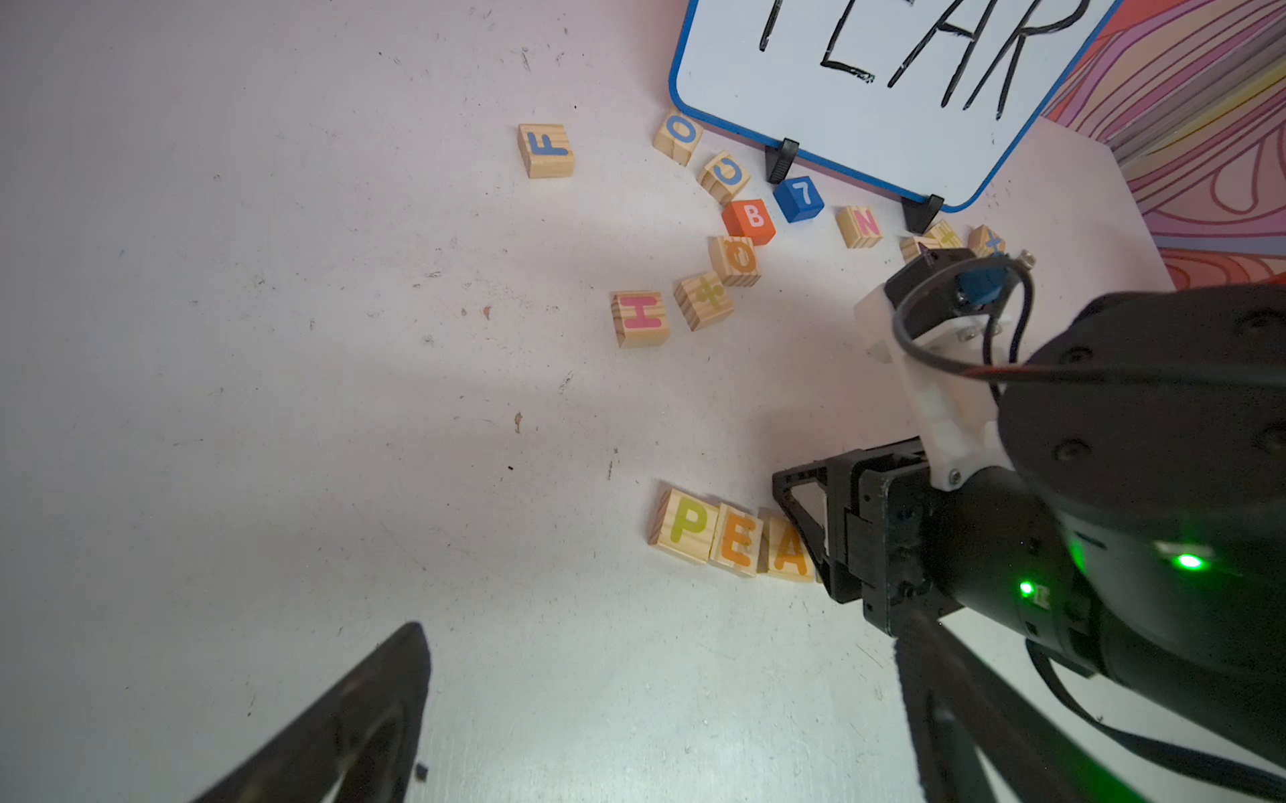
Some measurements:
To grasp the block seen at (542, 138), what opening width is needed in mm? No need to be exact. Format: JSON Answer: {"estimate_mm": 32}
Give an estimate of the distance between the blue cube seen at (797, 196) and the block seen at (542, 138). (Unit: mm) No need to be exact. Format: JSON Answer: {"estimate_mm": 197}
